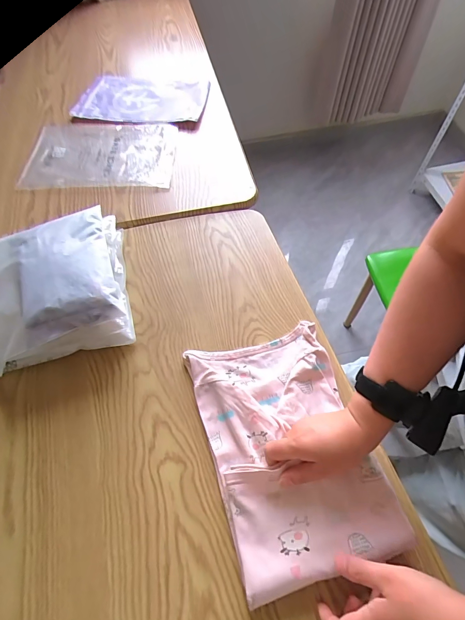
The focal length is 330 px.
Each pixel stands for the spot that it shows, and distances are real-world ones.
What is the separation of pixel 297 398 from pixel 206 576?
8.85 inches

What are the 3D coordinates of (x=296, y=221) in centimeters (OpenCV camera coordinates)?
(31.6, -43.6, 161.9)

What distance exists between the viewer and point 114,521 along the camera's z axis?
1.278 feet

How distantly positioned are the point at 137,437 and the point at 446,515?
47.2 centimetres

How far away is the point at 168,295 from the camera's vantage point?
1.799ft

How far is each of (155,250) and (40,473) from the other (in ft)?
1.25

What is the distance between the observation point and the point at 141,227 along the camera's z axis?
2.056 ft

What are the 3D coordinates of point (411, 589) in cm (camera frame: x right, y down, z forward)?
(15.2, 23.8, 27.9)

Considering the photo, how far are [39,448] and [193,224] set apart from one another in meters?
0.44

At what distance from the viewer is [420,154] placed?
1829 mm

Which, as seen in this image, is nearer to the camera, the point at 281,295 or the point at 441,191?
the point at 281,295

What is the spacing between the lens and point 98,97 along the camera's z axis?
0.82 m

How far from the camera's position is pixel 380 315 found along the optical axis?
4.397 ft

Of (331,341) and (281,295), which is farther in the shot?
(331,341)

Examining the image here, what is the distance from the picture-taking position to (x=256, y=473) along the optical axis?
1.240ft

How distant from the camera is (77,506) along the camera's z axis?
39.7cm

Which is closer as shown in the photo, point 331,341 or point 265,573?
point 265,573

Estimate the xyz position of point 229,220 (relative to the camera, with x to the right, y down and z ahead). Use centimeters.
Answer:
(-0.5, -17.1, 62.9)

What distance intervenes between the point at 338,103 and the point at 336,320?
1231 millimetres

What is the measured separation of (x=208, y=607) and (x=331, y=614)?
12.7 centimetres

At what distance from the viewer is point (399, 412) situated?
0.34 meters

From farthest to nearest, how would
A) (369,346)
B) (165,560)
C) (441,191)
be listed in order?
1. (441,191)
2. (369,346)
3. (165,560)

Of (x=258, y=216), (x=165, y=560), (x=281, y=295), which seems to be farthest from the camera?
(x=258, y=216)
